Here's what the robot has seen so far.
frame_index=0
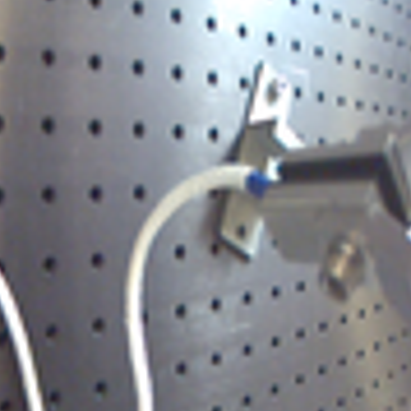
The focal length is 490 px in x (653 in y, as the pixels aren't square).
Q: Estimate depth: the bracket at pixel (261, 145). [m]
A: 0.28 m
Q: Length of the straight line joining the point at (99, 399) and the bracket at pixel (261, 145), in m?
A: 0.14 m
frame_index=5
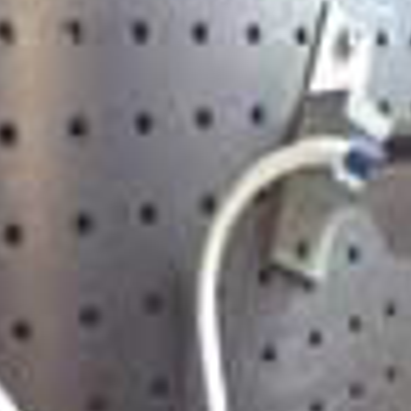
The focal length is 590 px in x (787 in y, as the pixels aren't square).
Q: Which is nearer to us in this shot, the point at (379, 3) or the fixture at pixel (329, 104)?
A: the fixture at pixel (329, 104)
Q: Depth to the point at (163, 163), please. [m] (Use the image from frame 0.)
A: 0.26 m
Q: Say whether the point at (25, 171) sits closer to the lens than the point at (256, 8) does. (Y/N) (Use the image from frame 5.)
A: Y
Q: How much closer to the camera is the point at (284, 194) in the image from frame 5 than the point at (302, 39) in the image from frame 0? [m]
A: 0.09 m
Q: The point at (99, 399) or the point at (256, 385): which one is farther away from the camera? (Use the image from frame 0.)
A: the point at (256, 385)
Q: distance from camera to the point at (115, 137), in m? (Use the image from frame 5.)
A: 0.20 m
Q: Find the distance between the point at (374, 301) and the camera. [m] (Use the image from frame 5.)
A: 0.27 m
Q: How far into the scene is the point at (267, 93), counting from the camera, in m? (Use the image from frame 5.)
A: 0.23 m
